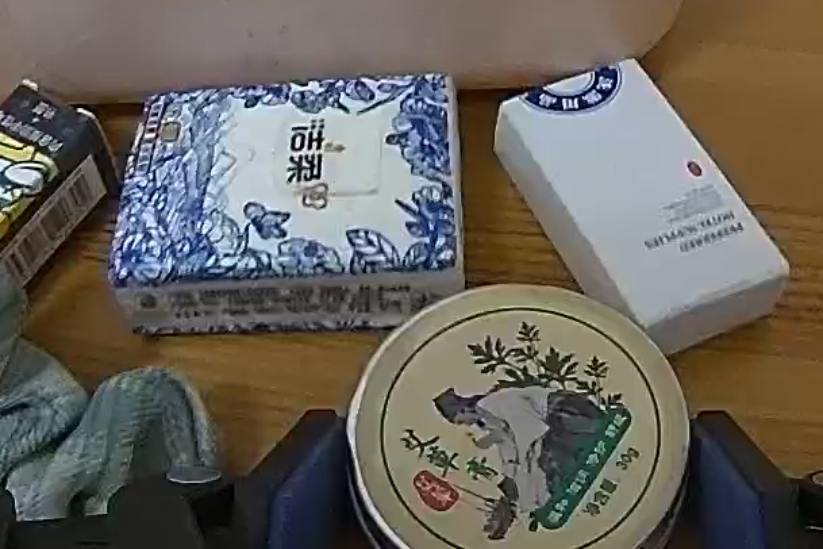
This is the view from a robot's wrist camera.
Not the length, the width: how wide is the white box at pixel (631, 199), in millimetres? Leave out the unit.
34

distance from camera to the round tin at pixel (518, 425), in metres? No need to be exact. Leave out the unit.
0.13

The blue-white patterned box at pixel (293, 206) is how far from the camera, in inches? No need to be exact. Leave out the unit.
7

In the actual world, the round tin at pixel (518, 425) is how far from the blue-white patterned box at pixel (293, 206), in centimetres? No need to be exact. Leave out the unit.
6

